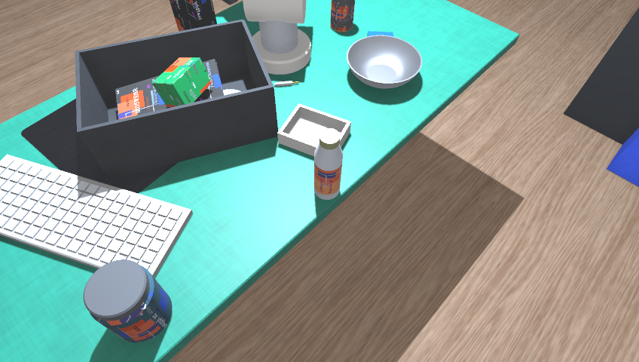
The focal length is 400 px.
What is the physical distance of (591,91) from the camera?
1555mm

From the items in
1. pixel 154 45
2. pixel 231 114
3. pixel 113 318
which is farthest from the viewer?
pixel 154 45

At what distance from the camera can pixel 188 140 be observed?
26.75 inches

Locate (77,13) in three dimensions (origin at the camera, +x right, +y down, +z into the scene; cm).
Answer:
(-124.0, -85.8, 205.7)

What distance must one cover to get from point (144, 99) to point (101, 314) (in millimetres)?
419

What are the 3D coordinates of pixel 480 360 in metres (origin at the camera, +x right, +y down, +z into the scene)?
(0.449, 0.499, 1.122)

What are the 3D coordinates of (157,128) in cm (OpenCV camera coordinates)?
(-25.6, -8.3, 63.7)

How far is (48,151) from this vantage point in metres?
0.721

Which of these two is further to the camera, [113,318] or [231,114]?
[231,114]

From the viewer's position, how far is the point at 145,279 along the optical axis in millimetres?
479

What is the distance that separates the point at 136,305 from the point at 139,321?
33 mm

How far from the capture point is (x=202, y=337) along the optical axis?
3.758 feet

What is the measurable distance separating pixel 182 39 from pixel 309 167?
0.336 m

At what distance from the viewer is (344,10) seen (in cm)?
89.4

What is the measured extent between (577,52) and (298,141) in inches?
72.92

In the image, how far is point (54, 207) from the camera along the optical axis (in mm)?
635

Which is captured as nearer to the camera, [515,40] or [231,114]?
[231,114]

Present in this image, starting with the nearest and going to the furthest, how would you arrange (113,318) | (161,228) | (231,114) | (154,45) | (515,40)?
(113,318), (161,228), (231,114), (154,45), (515,40)

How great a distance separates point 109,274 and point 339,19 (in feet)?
2.329

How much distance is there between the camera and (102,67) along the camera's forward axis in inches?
28.80

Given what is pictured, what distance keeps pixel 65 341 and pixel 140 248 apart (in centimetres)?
14.8

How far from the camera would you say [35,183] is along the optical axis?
661mm
